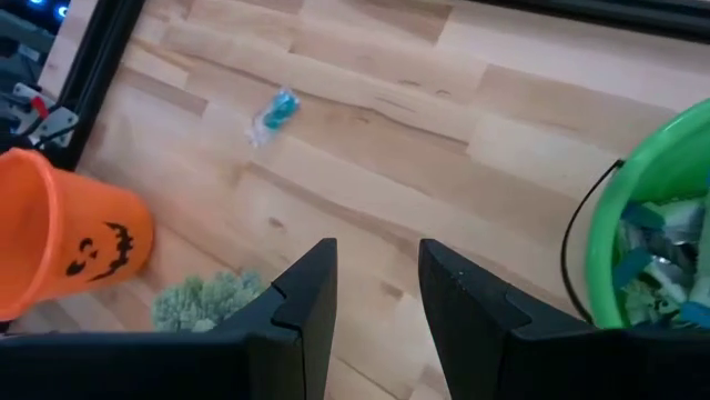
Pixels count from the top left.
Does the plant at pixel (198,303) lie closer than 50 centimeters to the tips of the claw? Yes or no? yes
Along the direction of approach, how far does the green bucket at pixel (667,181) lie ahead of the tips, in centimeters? about 11.6 centimeters
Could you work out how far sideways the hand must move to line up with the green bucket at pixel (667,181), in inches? right: 7.2 inches
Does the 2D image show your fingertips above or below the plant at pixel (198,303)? above
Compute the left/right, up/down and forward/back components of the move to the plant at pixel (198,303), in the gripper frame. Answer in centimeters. left: 13.0 centimeters / down: 11.7 centimeters / forward: 13.3 centimeters
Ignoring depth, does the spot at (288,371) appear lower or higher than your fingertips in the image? lower
